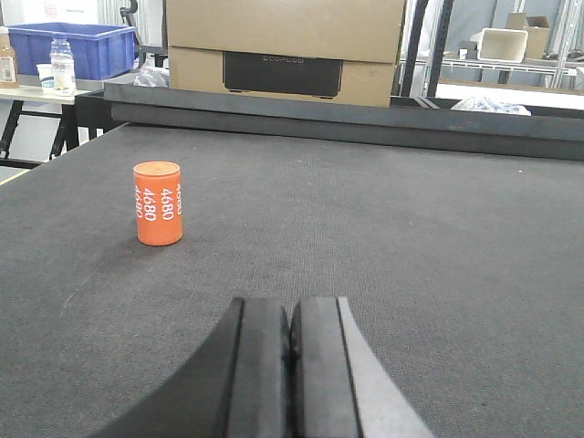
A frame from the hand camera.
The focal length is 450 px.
est. distance point (425, 289) to point (467, 109) (centimeters): 131
point (425, 289) depth (centimeters): 42
point (387, 241) z distance from camera (centimeters): 52
point (467, 109) distance from viewpoint (centimeters): 157
